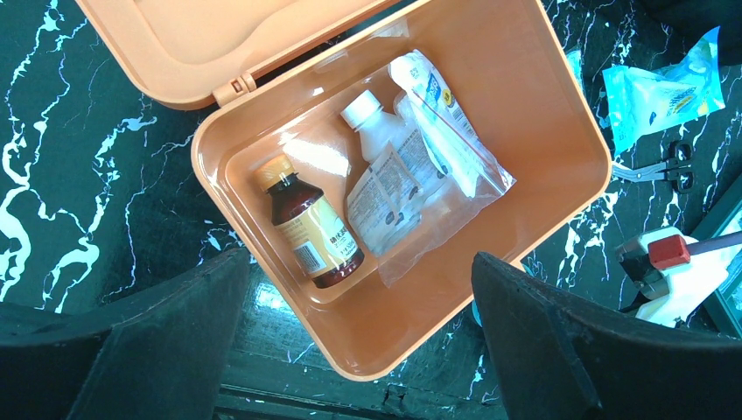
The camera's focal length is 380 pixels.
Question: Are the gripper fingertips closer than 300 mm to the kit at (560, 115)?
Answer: yes

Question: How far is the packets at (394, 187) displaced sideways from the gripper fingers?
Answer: 24 mm right

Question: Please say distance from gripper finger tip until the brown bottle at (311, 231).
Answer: 118 mm

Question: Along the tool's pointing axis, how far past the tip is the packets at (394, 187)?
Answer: 109 mm

